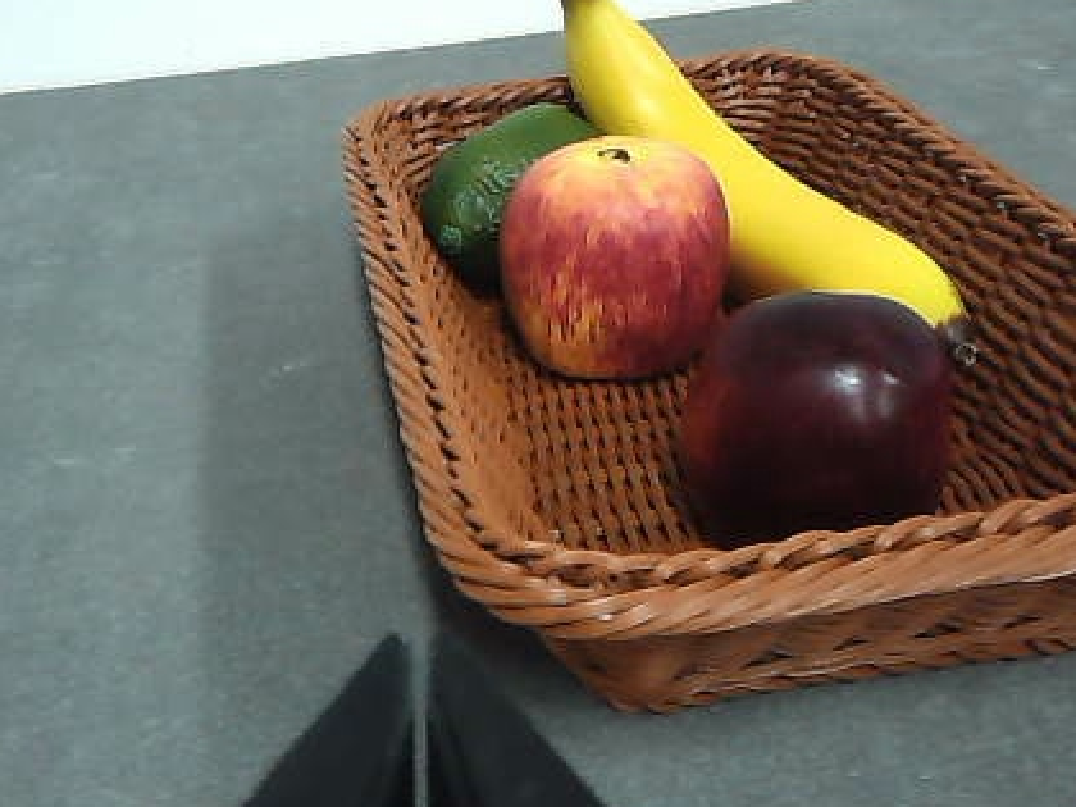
> If this photo were mirrored left-to-right, would the apple at pixel (616, 219) appear on the right or left of the yellow banana at pixel (798, 239)?
right
> Reading the image from right to left, which do you come to first, the yellow banana at pixel (798, 239) or the apple at pixel (616, 219)?
the yellow banana
